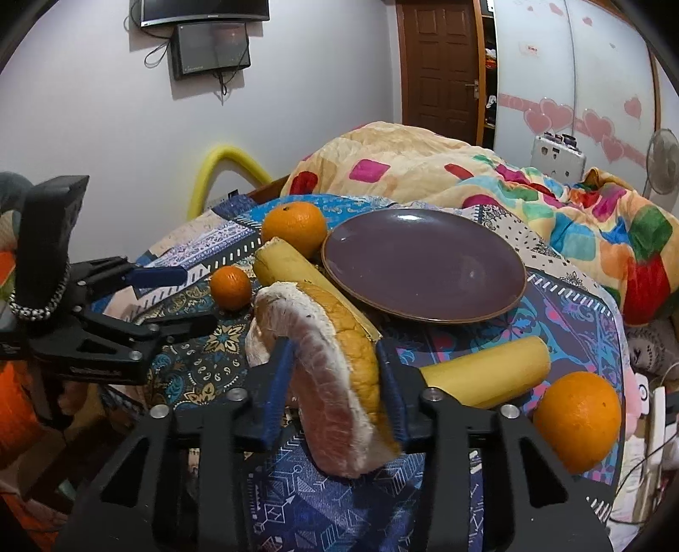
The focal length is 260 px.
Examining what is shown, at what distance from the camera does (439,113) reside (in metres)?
2.048

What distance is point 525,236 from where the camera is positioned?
343 mm

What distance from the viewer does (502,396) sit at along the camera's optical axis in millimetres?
111

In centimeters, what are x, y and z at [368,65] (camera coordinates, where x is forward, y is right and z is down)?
(174.0, 32.9, -193.1)

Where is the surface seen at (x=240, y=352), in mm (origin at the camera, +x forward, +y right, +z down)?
(174, -64, 50)

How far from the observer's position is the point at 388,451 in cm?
8.8

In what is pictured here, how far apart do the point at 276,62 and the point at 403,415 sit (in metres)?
1.730

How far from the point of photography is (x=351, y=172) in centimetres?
62.7

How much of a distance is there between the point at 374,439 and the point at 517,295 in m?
0.160

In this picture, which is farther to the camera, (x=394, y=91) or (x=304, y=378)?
(x=394, y=91)

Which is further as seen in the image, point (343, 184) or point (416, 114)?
point (416, 114)

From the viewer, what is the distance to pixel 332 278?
0.721 feet

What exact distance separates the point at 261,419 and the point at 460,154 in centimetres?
89.0

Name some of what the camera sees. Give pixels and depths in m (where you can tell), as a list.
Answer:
- bedspread (297, 510)
- banana (297, 268): 0.169 m
- peeled pomelo wedge (340, 382): 0.094 m
- fluffy quilt (425, 170): 0.548 m
- large orange (294, 229): 0.233 m

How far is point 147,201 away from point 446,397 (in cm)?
129.4

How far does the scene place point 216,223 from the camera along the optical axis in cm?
58.3

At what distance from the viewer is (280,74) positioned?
1.185 meters

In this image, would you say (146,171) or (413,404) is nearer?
(413,404)
